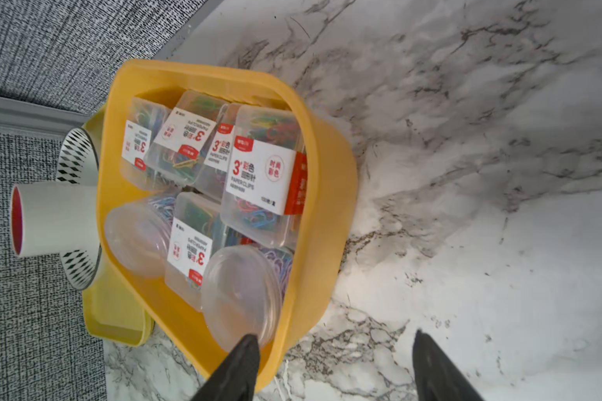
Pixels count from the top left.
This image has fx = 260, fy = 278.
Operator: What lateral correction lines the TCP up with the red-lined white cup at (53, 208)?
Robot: left by 33.2 cm
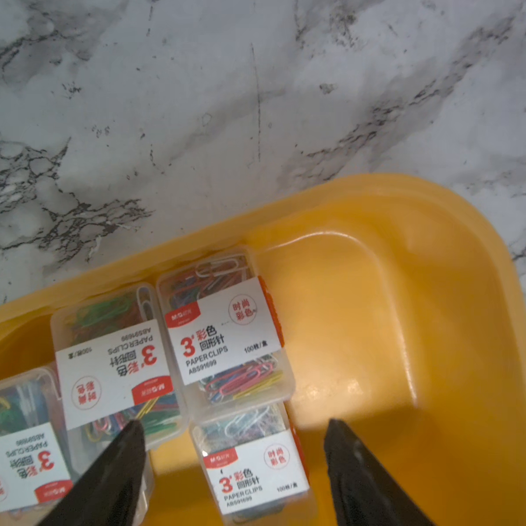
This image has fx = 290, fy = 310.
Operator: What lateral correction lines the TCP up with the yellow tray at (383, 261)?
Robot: right by 7.7 cm
